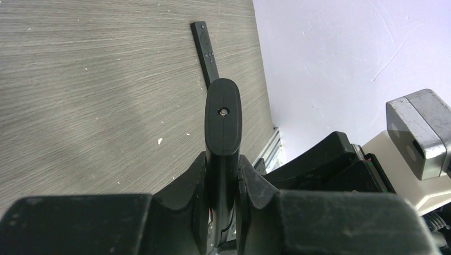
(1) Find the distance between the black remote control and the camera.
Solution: 16.5 inches
